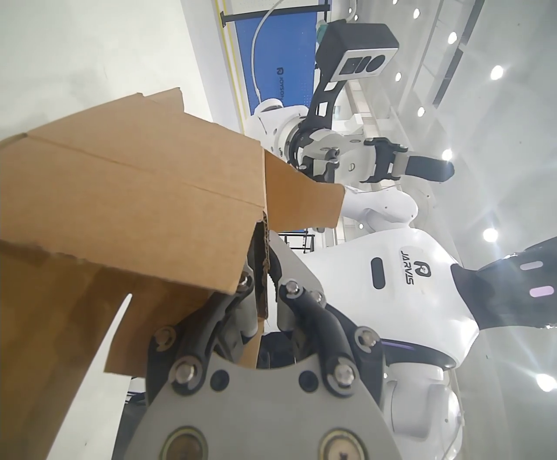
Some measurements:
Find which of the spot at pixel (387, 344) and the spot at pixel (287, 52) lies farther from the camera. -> the spot at pixel (287, 52)
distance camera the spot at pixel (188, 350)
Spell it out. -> six centimetres
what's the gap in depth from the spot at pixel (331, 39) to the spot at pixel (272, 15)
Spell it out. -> one hundred ninety-seven centimetres
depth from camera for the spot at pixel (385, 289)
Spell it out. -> forty centimetres
